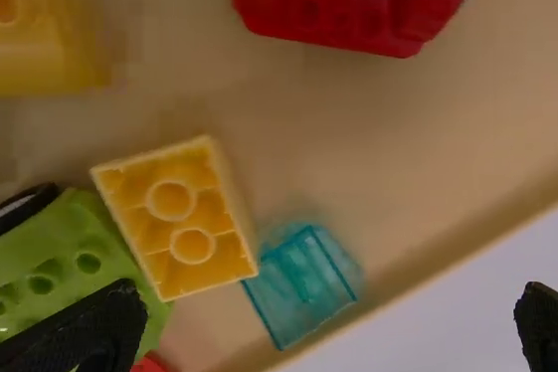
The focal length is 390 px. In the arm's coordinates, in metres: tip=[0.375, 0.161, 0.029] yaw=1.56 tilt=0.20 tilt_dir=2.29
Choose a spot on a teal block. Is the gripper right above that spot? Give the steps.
Teal block: pixel (302, 284)
Where the gripper would land: (310, 226)
Error right in the picture ≈ -0.004 m
Error up in the picture ≈ -0.019 m
Picture right, in the arm's axes = (cos(yaw), sin(yaw)) = (cos(1.56), sin(1.56)) = (0.011, 1.000)
Picture up, in the arm's axes = (-sin(yaw), cos(yaw)) = (-1.000, 0.011)
Move = error right * picture right + error up * picture up = -0.004 * (0.011, 1.000) + (-0.019) * (-1.000, 0.011) = (0.019, -0.004) m
Target = tip + move = (0.375, 0.161) + (0.019, -0.004) = (0.394, 0.157) m
Length of the move = sqrt(0.019^2 + (-0.004)^2) = 0.019 m
Lined up (within 0.02 m)? 0.019 < 0.02, so yes
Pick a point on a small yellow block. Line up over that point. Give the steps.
Small yellow block: pixel (174, 212)
Where the gripper would land: (310, 226)
Error right in the picture ≈ -0.040 m
Error up in the picture ≈ 0.014 m
Picture right, in the arm's axes = (cos(yaw), sin(yaw)) = (cos(1.56), sin(1.56)) = (0.011, 1.000)
Picture up, in the arm's axes = (-sin(yaw), cos(yaw)) = (-1.000, 0.011)
Move = error right * picture right + error up * picture up = -0.040 * (0.011, 1.000) + 0.014 * (-1.000, 0.011) = (-0.014, -0.040) m
Target = tip + move = (0.375, 0.161) + (-0.014, -0.040) = (0.361, 0.121) m
Length of the move = sqrt((-0.014)^2 + (-0.040)^2) = 0.042 m
Lined up to begin with (within 0.02 m)? 0.042 >= 0.02, so no
